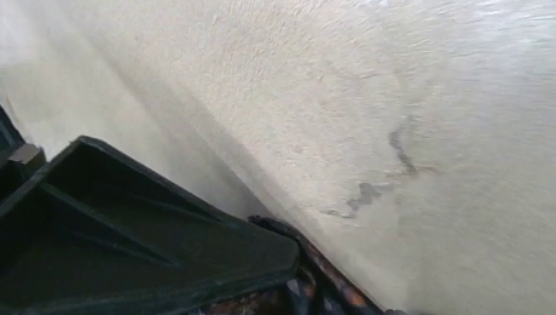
**Estimate how far from the lens the surface at 331,162 is.
1. 152 mm
2. 98 mm
3. 63 mm**
1

**Are the camera and the surface at 393,161 separated by more than 300 mm?
1. No
2. Yes**
1

**Tell me if the surface at 156,152 is nearer to the camera than 560 mm.
1. No
2. Yes**
2

**ok so the surface at 137,45 and the surface at 279,165, which one is further away from the camera in this shot
1. the surface at 137,45
2. the surface at 279,165**
1

**Please determine how far apart the surface at 208,1 and the surface at 156,152 are.
1. 92 mm
2. 50 mm**
1

**What depth would a depth sensor at the camera report for the surface at 208,1?
1. 174 mm
2. 79 mm**
1

**Along the viewing direction, how far away is the surface at 455,142?
1. 61 mm
2. 116 mm
3. 223 mm
4. 426 mm**
2

